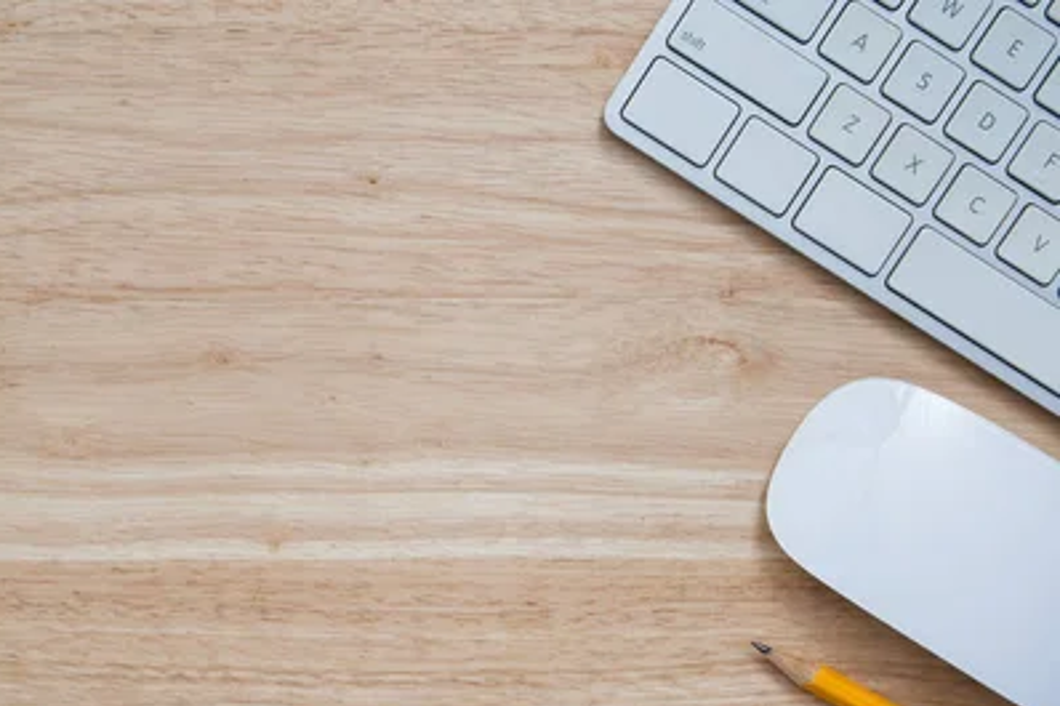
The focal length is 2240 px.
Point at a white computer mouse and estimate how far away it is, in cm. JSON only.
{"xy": [930, 531], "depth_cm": 55.5}
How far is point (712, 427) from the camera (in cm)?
57.0
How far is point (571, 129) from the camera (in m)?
0.570
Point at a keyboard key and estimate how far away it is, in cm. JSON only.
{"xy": [850, 222], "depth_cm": 55.9}
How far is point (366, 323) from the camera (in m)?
0.568
